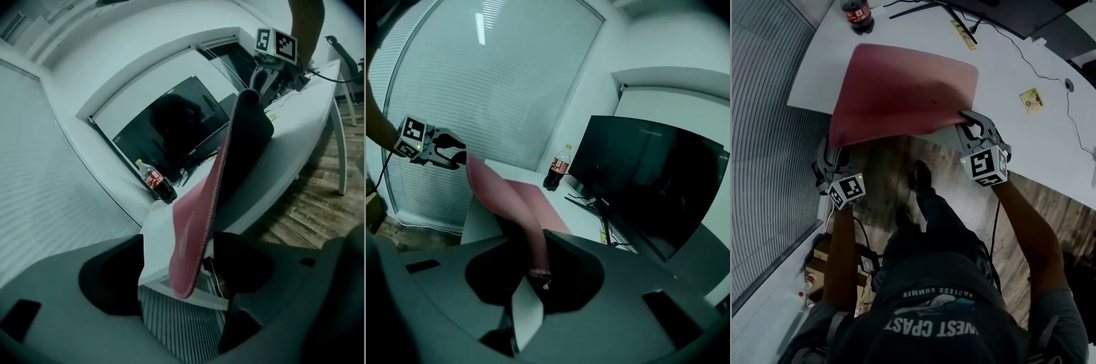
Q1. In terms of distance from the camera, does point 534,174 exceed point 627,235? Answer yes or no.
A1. Yes.

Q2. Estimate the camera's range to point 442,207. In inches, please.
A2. 24.6 inches.

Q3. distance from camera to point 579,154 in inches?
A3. 23.9 inches.

